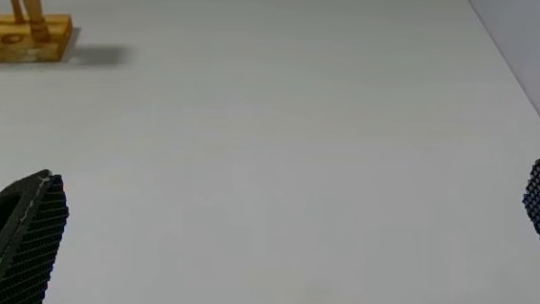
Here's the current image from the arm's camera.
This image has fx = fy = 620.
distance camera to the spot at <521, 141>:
52.0 cm
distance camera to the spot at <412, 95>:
56.7 cm
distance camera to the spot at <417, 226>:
42.3 cm
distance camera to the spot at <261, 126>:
50.6 cm
